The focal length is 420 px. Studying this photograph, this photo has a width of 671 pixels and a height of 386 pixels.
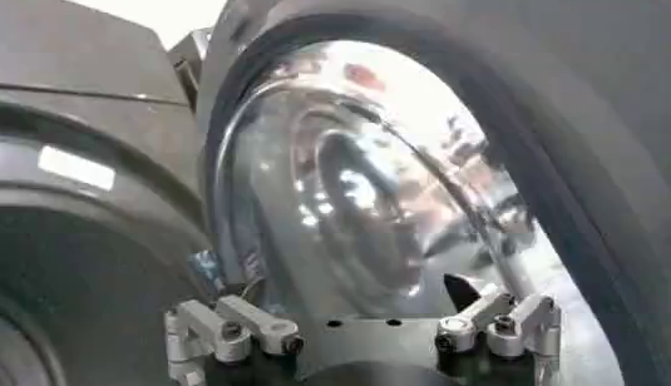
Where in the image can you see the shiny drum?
(364, 192)

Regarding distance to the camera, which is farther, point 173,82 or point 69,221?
point 173,82

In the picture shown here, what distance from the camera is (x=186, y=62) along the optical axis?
0.743m

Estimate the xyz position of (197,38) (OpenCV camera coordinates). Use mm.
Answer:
(-252, -283, 754)

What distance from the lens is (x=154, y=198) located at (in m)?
0.496

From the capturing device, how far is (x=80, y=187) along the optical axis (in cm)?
43.1

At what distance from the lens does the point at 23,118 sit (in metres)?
0.406

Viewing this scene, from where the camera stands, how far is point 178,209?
1.697 ft

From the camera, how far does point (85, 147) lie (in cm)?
45.1

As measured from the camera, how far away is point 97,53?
1.685 feet

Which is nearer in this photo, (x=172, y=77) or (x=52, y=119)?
(x=52, y=119)

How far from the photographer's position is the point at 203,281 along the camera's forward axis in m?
0.513

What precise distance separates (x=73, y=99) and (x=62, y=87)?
0.055 ft

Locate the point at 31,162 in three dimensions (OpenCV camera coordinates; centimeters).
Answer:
(-29.5, -3.0, 40.2)

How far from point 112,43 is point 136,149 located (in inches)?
6.26

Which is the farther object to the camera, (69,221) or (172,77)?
(172,77)

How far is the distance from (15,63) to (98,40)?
0.411 ft

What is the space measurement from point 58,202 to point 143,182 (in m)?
0.101
